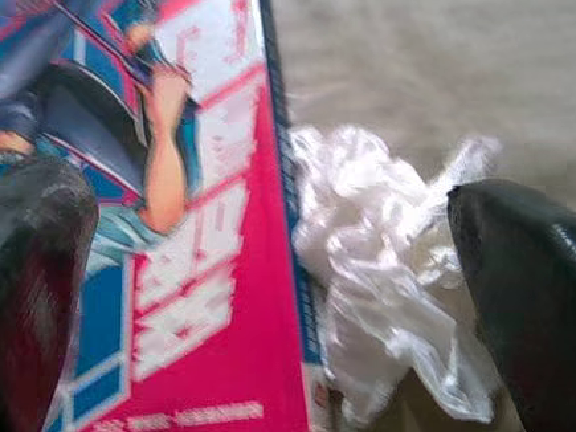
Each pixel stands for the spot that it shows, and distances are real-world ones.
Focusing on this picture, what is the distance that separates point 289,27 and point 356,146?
2.06 inches

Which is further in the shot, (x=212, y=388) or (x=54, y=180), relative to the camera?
(x=212, y=388)

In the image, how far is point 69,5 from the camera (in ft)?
0.610

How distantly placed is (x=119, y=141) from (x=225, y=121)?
34 millimetres

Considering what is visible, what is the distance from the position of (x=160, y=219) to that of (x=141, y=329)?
30mm

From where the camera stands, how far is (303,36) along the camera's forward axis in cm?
16.6

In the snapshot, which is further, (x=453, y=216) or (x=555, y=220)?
(x=453, y=216)

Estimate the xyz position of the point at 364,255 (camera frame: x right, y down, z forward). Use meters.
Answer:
(0.018, 0.009, 0.124)

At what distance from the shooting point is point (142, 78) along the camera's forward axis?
6.50 inches

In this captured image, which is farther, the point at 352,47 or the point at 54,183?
the point at 352,47

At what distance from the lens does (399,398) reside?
12.2 cm

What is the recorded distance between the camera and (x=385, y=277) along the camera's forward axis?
0.386ft

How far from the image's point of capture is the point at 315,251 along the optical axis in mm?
131

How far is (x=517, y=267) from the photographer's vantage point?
0.254 feet

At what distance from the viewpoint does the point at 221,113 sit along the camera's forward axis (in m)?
0.153

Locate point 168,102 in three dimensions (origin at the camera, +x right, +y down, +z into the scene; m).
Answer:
(-0.036, -0.035, 0.159)

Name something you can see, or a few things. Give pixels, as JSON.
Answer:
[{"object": "crumpled clear wrapper", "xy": [389, 272]}, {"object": "cover", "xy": [102, 190]}]

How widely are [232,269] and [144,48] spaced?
0.274 ft
